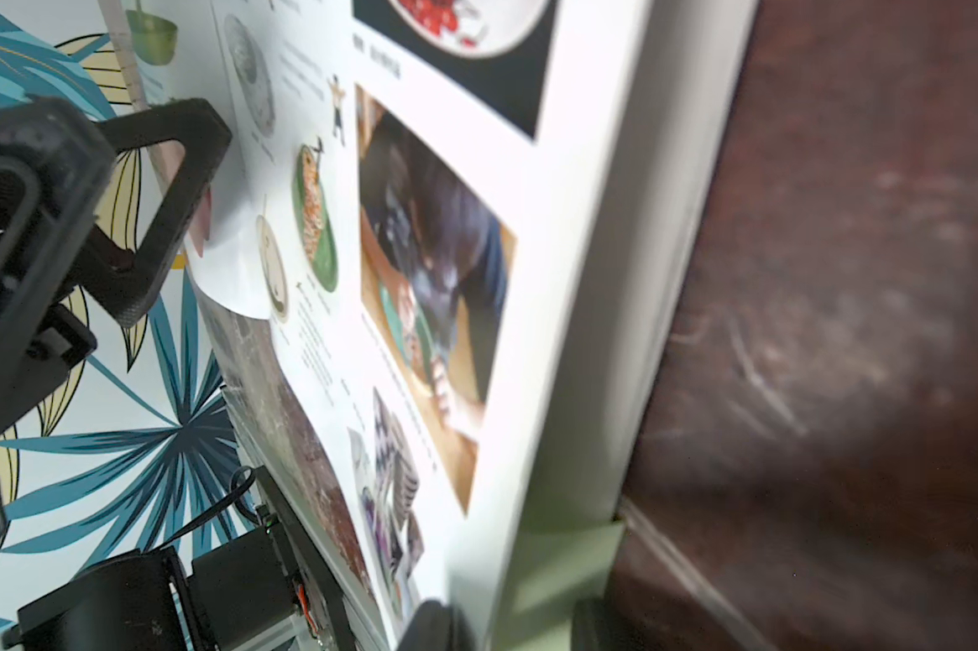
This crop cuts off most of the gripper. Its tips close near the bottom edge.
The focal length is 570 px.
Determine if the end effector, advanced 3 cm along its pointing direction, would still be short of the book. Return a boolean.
False
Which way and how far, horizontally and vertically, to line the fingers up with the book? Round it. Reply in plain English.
Needs 1 cm left and 9 cm up to point at the book.
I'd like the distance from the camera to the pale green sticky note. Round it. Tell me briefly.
Approximately 9 cm.
